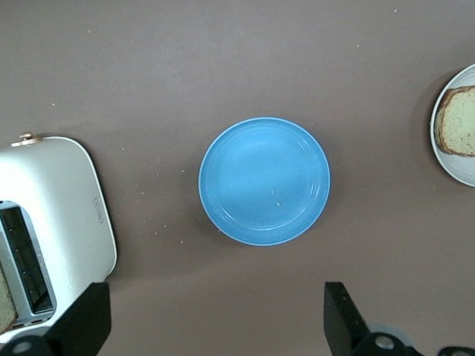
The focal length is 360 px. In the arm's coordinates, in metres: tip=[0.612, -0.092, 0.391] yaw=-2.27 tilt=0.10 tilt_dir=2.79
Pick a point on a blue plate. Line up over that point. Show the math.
Blue plate: pixel (264, 174)
Where the gripper would land: (225, 147)
Gap right in the picture ≈ 0.057 m
Gap up in the picture ≈ -0.044 m
Picture right, in the arm's axes = (cos(yaw), sin(yaw)) = (cos(-2.27), sin(-2.27)) = (-0.644, -0.765)
Picture up, in the arm's axes = (-sin(yaw), cos(yaw)) = (0.765, -0.644)
Move = gap right × picture right + gap up × picture up = 0.057 × (-0.644, -0.765) + (-0.044) × (0.765, -0.644) = (-0.070, -0.015) m
Goal = tip + move = (0.612, -0.092) + (-0.070, -0.015) = (0.542, -0.107) m
Length of the move = √((-0.070)² + (-0.015)²) = 0.072 m
Lined up before moving (within 0.02 m)? 0.072 ≥ 0.02, so no
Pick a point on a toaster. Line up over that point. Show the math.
Toaster: pixel (34, 190)
Where the gripper would land: (225, 147)
Gap right in the picture ≈ -0.211 m
Gap up in the picture ≈ -0.017 m
Picture right, in the arm's axes = (cos(yaw), sin(yaw)) = (cos(-2.27), sin(-2.27)) = (-0.644, -0.765)
Picture up, in the arm's axes = (-sin(yaw), cos(yaw)) = (0.765, -0.644)
Move = gap right × picture right + gap up × picture up = -0.211 × (-0.644, -0.765) + (-0.017) × (0.765, -0.644) = (0.123, 0.172) m
Goal = tip + move = (0.612, -0.092) + (0.123, 0.172) = (0.735, 0.080) m
Length of the move = √(0.123² + 0.172²) = 0.211 m
Lined up before moving (within 0.02 m)? 0.211 ≥ 0.02, so no
